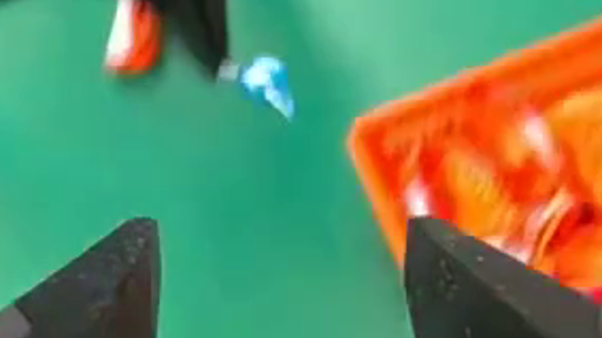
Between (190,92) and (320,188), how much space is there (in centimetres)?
12.0

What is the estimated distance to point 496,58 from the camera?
16.04 inches

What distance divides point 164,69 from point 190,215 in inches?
4.72

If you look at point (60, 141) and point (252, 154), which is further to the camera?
point (60, 141)

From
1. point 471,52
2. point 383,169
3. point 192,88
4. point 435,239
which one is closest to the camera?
point 435,239

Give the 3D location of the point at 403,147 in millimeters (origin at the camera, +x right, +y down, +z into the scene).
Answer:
(48, -11, 347)

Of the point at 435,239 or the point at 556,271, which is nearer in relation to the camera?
the point at 435,239

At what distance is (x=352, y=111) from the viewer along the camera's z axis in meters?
0.414

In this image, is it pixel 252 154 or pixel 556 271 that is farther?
pixel 252 154

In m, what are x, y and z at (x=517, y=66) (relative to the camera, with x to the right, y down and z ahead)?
(0.100, -0.048, 0.336)

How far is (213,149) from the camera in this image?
426 millimetres

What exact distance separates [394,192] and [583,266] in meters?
0.085

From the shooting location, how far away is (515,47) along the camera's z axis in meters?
0.407

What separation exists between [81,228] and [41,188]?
0.163ft

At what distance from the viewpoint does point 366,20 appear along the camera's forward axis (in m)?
0.446

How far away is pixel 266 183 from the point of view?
1.326ft

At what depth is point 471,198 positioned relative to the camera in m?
0.326

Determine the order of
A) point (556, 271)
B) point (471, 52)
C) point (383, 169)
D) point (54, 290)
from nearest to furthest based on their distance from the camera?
point (54, 290) → point (556, 271) → point (383, 169) → point (471, 52)

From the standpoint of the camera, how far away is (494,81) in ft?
1.105

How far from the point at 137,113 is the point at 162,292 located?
0.132 metres

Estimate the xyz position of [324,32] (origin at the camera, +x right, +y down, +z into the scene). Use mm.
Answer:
(14, -88, 450)

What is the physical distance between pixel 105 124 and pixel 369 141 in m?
0.205

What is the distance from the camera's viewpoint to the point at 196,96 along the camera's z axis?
450mm
